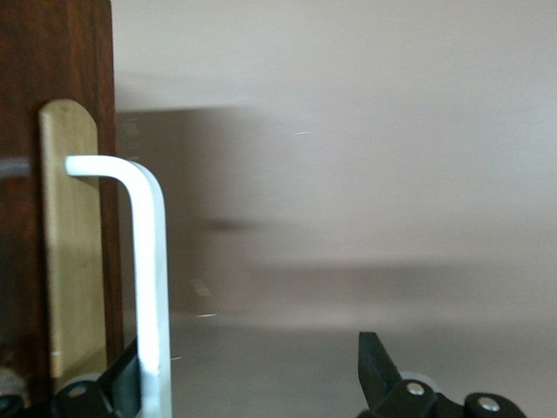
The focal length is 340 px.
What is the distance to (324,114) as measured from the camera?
0.858 feet

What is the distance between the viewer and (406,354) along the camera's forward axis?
0.268 m

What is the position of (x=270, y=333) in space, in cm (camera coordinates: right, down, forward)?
(-0.9, 9.8, 27.6)

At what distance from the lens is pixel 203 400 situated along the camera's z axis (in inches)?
11.16

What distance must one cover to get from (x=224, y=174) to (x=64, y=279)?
0.523 ft

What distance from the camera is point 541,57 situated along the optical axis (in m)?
0.246

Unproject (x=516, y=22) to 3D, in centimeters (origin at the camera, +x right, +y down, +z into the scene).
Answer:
(17.3, -14.0, 24.6)

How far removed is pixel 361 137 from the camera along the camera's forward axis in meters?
0.260

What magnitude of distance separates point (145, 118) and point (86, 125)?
0.477 feet

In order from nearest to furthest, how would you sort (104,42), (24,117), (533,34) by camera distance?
(24,117) < (104,42) < (533,34)

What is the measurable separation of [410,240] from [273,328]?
13.0 cm

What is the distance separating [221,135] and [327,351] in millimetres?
194

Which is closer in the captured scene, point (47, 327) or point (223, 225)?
point (47, 327)

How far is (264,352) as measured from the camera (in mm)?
277

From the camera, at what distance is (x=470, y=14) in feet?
0.815

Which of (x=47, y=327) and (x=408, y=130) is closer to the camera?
(x=47, y=327)

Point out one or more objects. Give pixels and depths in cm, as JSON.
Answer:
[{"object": "handle", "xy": [149, 262], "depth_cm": 12.0}]

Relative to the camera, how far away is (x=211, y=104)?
26.8 centimetres
